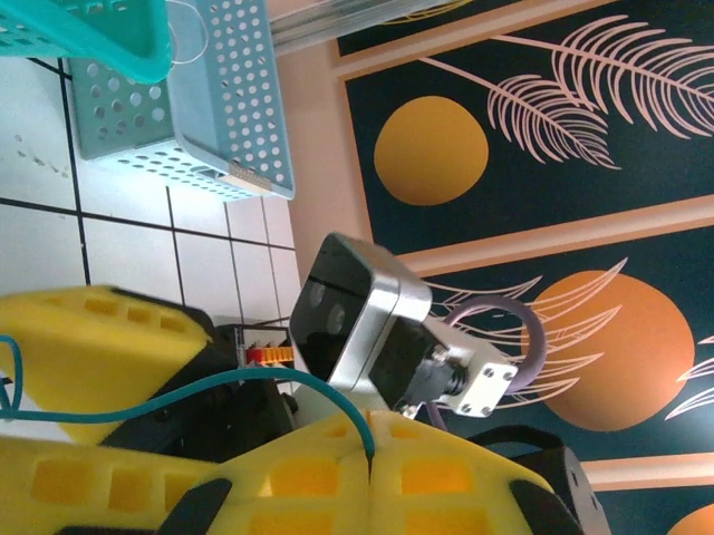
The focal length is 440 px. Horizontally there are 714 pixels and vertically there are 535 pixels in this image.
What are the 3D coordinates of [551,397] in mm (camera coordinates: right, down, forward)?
(293, 189, 652)

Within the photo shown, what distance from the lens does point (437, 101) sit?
2.309 feet

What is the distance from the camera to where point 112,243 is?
322 mm

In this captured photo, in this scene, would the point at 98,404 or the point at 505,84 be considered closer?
the point at 98,404

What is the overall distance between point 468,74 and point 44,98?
0.592 metres

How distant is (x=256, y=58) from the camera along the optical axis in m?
0.486

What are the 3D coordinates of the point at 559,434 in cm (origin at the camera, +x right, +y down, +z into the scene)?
(30.3, 24.3, 64.8)

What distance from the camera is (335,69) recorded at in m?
0.747

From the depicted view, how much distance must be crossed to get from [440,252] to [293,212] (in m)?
0.254

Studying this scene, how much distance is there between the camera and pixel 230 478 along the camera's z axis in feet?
0.211

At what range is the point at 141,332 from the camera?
0.144 metres

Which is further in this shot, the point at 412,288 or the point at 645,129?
the point at 645,129

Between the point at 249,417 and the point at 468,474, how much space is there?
10.3cm

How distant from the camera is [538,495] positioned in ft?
0.198

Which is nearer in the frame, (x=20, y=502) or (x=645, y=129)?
(x=20, y=502)

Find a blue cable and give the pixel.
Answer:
[230,377]

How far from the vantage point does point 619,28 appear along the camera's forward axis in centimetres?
63.8

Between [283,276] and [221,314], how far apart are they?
0.181m
